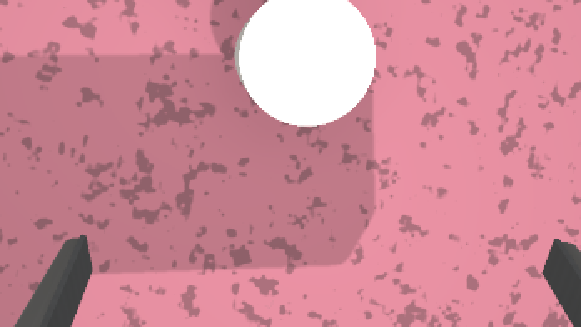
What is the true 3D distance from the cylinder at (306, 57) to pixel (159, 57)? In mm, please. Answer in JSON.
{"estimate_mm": 82}
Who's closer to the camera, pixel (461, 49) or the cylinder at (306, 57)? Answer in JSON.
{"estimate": "cylinder at (306, 57)"}
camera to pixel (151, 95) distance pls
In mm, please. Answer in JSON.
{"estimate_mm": 246}
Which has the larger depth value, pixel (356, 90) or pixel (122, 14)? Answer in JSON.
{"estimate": "pixel (122, 14)"}
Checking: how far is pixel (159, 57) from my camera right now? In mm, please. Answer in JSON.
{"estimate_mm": 243}
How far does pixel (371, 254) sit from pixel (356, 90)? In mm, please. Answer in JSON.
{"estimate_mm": 106}
